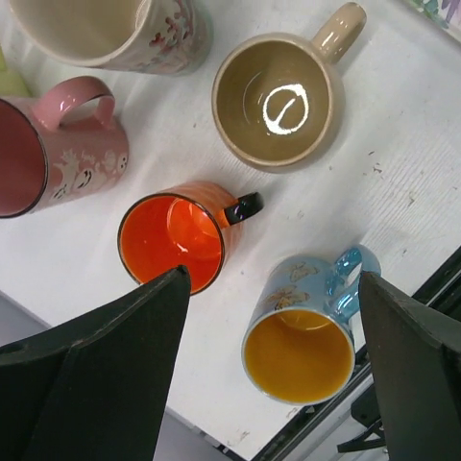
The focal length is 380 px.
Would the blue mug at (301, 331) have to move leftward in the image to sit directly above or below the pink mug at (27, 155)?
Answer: yes
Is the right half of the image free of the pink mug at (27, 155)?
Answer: yes
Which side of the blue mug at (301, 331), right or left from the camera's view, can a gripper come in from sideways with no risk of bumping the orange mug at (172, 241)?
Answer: right
